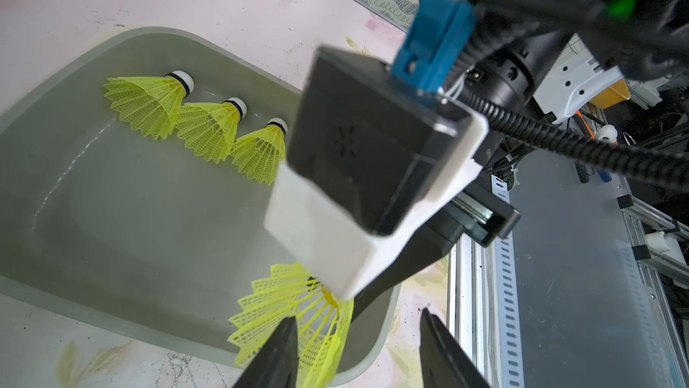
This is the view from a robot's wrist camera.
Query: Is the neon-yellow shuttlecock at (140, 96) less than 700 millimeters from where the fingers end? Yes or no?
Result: Yes
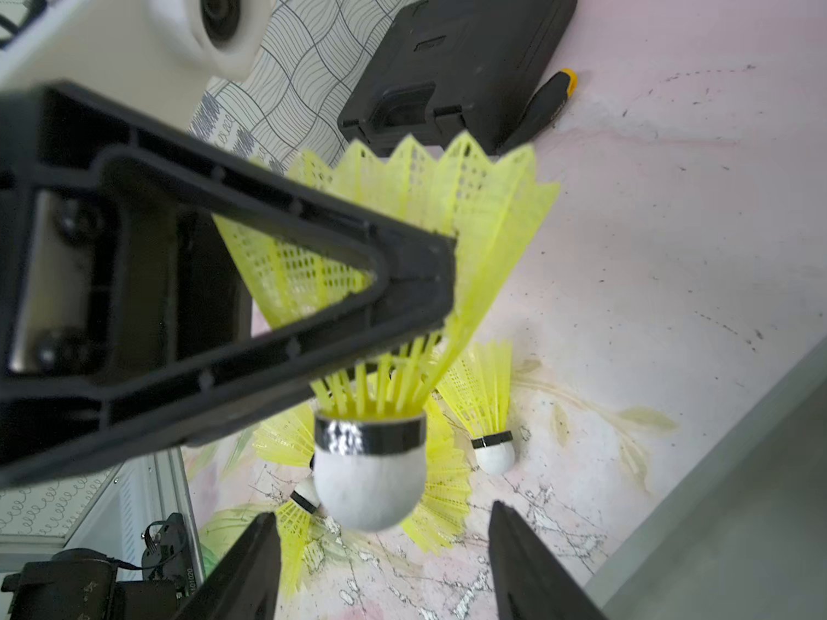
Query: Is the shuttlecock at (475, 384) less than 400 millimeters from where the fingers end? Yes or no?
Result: Yes
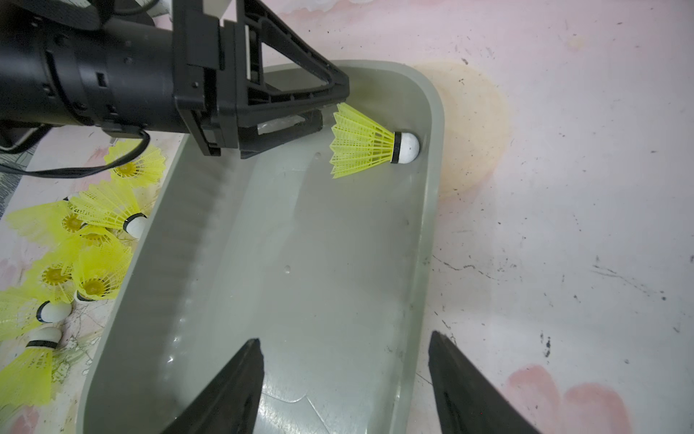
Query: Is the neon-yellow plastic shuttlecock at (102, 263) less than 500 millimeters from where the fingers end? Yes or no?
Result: Yes
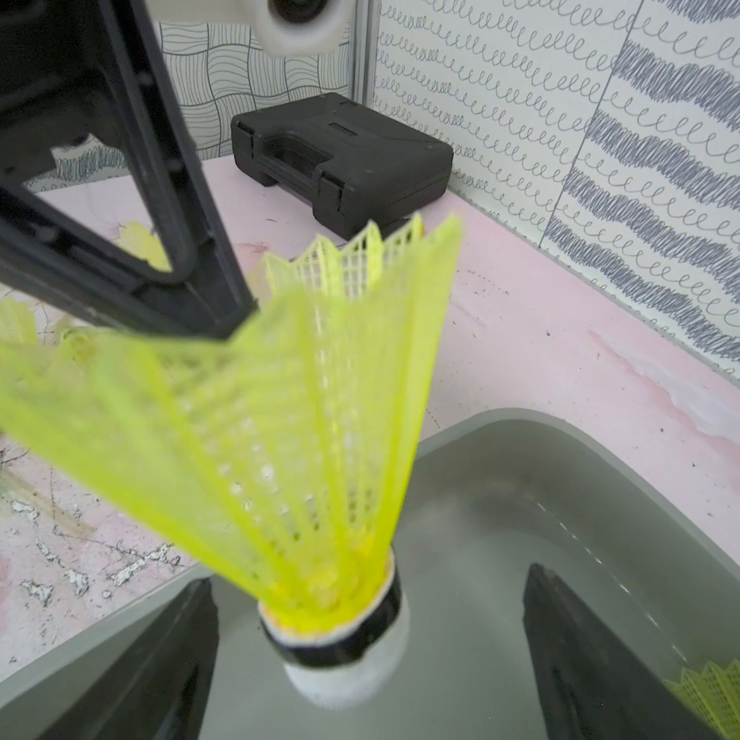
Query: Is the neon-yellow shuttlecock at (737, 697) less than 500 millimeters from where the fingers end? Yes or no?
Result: Yes
